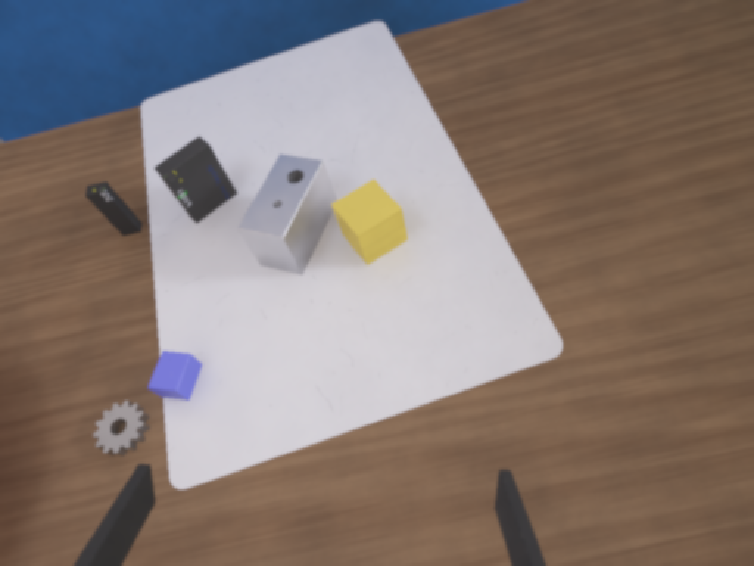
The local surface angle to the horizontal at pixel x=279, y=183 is 1 degree.
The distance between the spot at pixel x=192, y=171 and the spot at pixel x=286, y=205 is 97 millimeters.
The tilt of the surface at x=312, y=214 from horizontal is 90 degrees.
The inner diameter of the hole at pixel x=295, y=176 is 14 millimeters.
